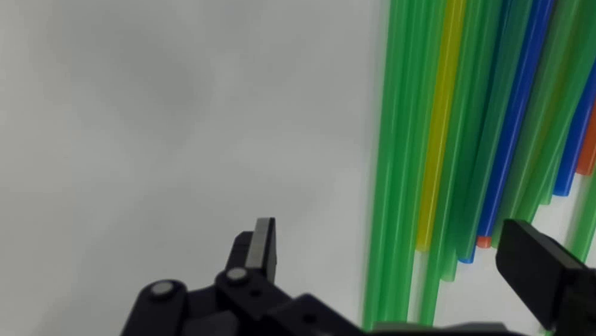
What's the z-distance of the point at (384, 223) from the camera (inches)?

8

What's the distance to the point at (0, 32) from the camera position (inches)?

8

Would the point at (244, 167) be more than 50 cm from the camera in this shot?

no

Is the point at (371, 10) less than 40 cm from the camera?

yes

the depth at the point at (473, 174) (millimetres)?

201

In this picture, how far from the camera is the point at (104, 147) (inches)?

8

